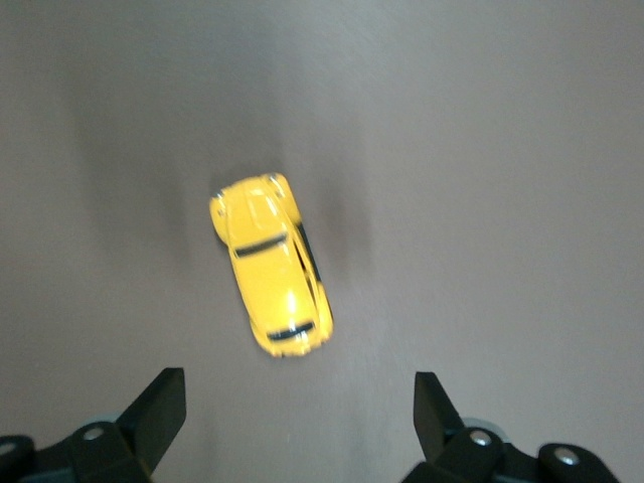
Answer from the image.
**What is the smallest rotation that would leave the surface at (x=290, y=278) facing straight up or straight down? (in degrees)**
About 7 deg

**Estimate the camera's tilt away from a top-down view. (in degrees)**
About 5 deg

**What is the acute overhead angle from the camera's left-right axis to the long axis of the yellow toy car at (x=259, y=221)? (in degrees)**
About 70 deg

